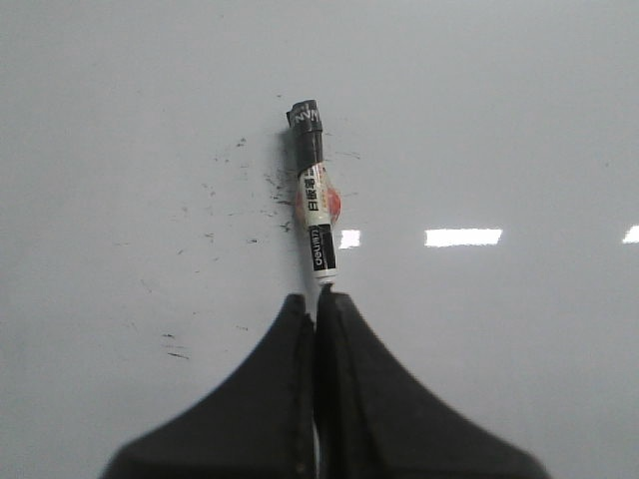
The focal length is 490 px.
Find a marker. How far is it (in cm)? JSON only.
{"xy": [318, 200], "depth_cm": 30.1}
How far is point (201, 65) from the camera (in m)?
0.34
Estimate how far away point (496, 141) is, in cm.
33.6
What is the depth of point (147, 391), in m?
0.31
